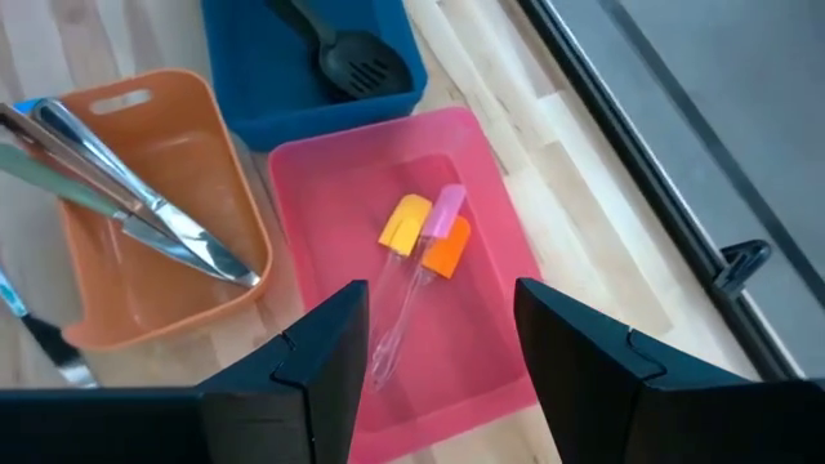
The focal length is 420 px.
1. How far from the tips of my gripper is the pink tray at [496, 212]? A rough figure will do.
The gap is 0.27 m.
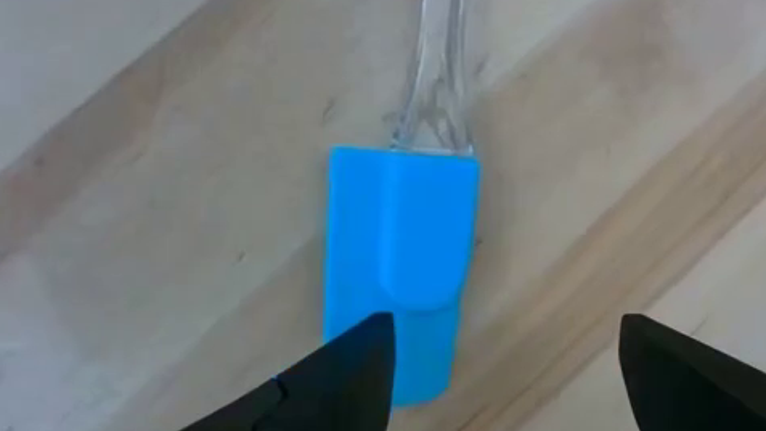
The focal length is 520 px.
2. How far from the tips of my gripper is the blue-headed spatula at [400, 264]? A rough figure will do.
The gap is 0.03 m.
